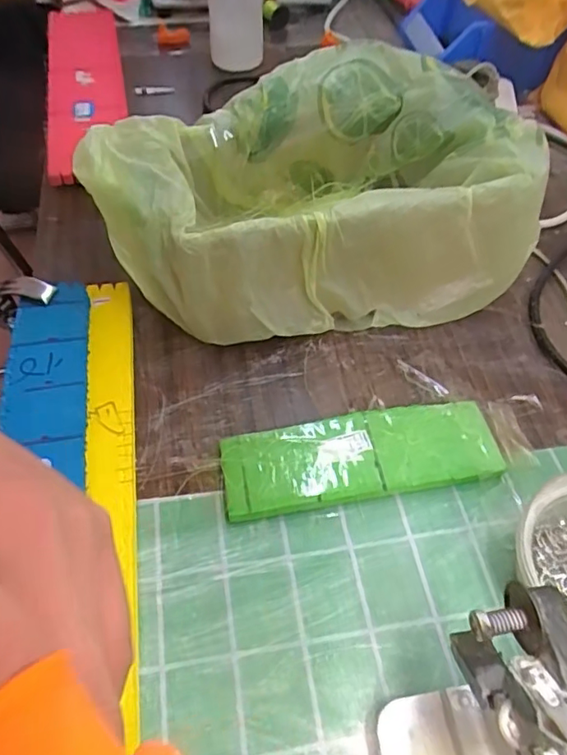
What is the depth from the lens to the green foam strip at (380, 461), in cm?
36.3
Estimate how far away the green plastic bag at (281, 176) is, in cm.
43.2
